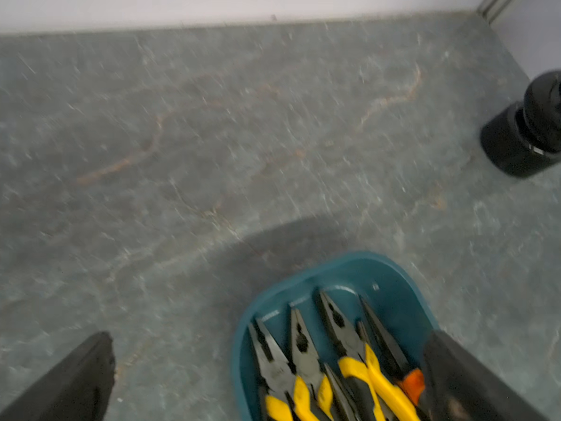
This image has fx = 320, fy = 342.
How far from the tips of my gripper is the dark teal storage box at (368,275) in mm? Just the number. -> 216
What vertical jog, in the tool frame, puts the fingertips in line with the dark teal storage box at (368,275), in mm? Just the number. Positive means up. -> -119
